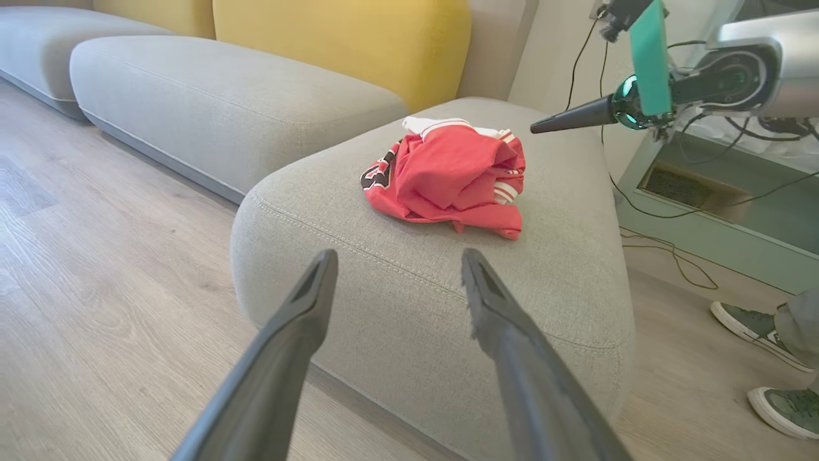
Query: How much jaw opening does the garment at 448,175 require?
A) 11.6 cm
B) 21.1 cm
C) 6.4 cm
Result: A
Query: how long the garment at 448,175 in real life
A) 12.4 cm
B) 18.3 cm
C) 27.1 cm
Result: B
Query: I'd like to know the distance between the garment at 448,175 and the yellow cushion at 391,42.
A) 15.8 cm
B) 89.5 cm
C) 28.2 cm
D) 50.2 cm
Result: B
